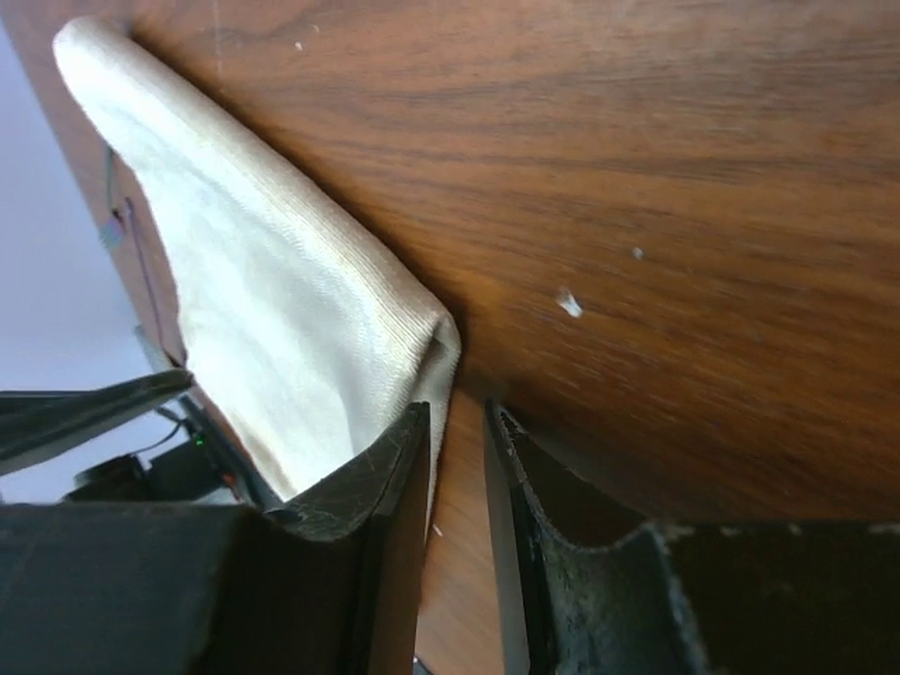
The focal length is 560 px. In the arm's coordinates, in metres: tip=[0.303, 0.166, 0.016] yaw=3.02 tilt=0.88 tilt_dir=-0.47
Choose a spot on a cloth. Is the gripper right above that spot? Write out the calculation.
Cloth: at (314, 336)
Going straight down, the gripper lands at: (478, 399)
Gap right in the picture ≈ -0.088 m
Gap up in the picture ≈ -0.021 m (measured in the arm's xy plane; from this camera angle, the point appears above the landing spot)
Picture right, in the arm's axes = (cos(yaw), sin(yaw)) = (cos(3.02), sin(3.02)) = (-0.993, 0.121)
Picture up, in the arm's axes = (-sin(yaw), cos(yaw)) = (-0.121, -0.993)
Move = gap right × picture right + gap up × picture up = -0.088 × (-0.993, 0.121) + (-0.021) × (-0.121, -0.993) = (0.090, 0.010) m
Goal = tip + move = (0.303, 0.166) + (0.090, 0.010) = (0.393, 0.176) m
Length of the move = √(0.090² + 0.010²) = 0.091 m
Lined up (within 0.02 m)? 0.091 ≥ 0.02, so no
